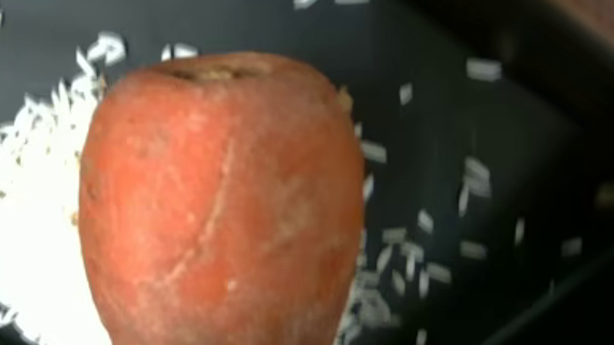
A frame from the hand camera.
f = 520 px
Prompt: camera to the point at (318, 228) longer than camera to the point at (420, 198)? Return JSON.
Response: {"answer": false}

Prompt: How much distance lies between the point at (318, 228) and the point at (480, 334), point to point, in millimeters? Return JSON.
Response: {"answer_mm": 97}

Prompt: What is the distance between the camera and the point at (303, 7), in millimeters? Return JSON.
Response: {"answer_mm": 113}

